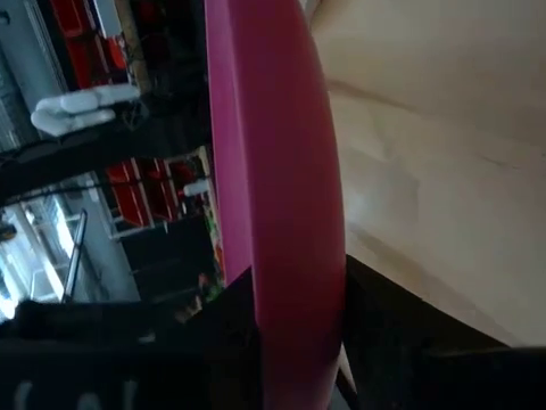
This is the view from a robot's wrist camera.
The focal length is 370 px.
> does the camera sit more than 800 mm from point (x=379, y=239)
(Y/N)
N
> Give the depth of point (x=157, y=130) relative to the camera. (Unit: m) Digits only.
0.429
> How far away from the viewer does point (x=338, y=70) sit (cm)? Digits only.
31.5
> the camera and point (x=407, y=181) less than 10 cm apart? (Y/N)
N
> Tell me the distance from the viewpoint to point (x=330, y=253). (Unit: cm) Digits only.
7.3
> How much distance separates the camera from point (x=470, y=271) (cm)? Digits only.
22.7
